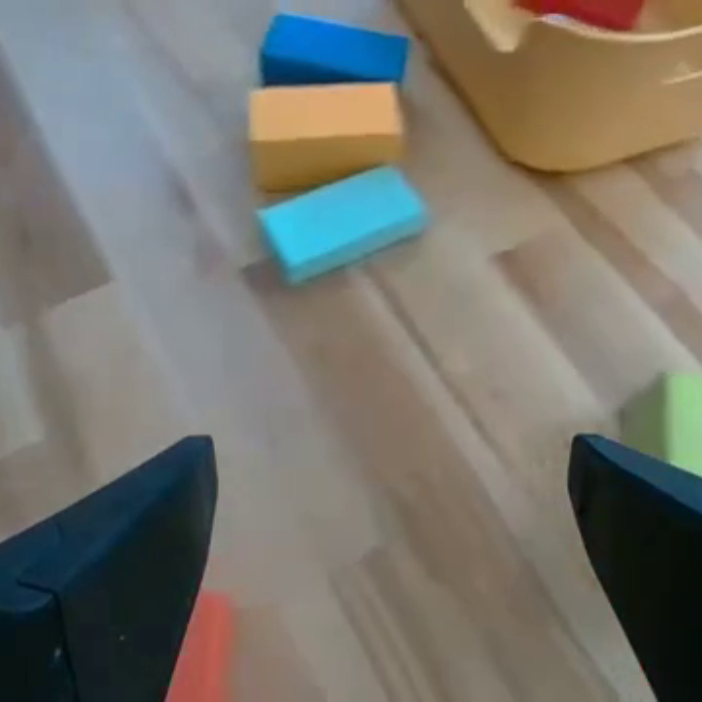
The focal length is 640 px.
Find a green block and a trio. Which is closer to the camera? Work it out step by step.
Green block: pixel (695, 429), depth: about 19.6 cm
Trio: pixel (332, 135), depth: about 24.7 cm
Compare the depths: 19.6 < 24.7
Answer: green block
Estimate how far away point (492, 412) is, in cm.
22.9
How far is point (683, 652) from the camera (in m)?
0.077
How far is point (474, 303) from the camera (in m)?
0.250
